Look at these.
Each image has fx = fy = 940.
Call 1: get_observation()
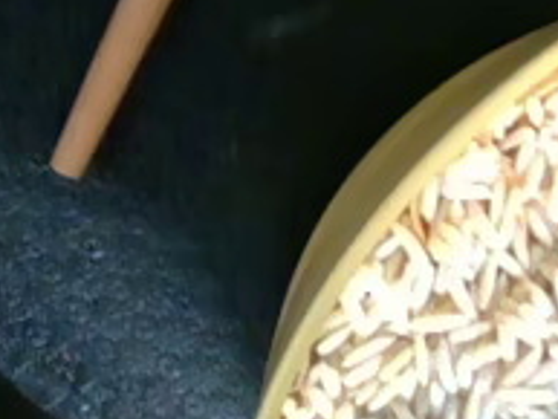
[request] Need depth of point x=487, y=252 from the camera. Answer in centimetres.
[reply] 12.1 cm from the camera.
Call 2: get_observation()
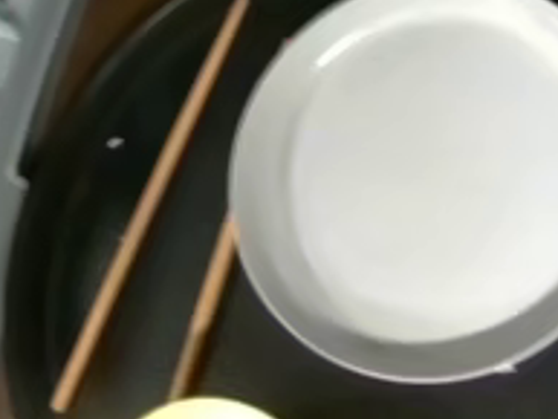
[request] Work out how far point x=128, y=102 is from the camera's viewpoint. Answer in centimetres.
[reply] It's 52.0 cm away.
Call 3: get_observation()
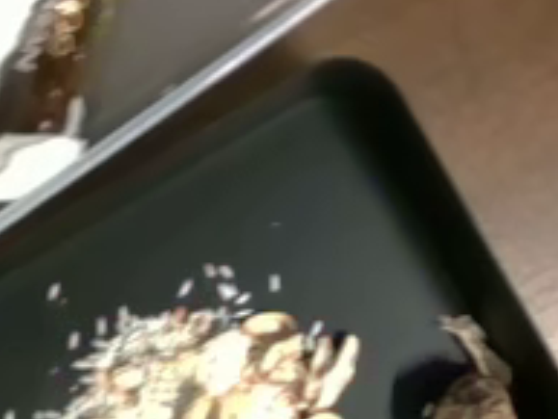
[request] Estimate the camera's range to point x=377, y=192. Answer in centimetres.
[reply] I'd estimate 39.4 cm.
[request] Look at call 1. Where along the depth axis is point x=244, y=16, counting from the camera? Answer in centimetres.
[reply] Estimated at 12.2 cm.
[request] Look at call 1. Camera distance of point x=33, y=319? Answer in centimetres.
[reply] Roughly 12.9 cm from the viewpoint.
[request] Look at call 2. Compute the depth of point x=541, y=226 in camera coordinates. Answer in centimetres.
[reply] The depth is 42.1 cm.
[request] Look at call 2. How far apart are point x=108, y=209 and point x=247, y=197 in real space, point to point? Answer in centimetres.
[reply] ~9.3 cm
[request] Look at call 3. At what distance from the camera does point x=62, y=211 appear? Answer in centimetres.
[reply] Approximately 37.5 cm.
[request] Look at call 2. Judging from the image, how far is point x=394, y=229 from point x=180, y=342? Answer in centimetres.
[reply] It comes to 12.5 cm.
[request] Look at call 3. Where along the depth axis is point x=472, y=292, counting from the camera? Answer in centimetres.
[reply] The camera is 39.1 cm from point x=472, y=292.
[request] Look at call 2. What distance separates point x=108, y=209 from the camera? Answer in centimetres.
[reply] About 51.3 cm from the camera.
